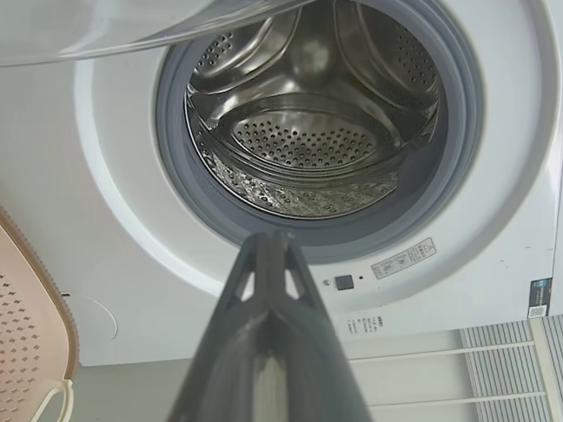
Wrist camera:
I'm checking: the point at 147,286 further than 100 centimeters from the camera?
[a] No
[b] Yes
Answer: a
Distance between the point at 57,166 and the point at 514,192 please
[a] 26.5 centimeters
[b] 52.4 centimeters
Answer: b
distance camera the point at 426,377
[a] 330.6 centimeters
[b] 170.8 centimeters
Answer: b
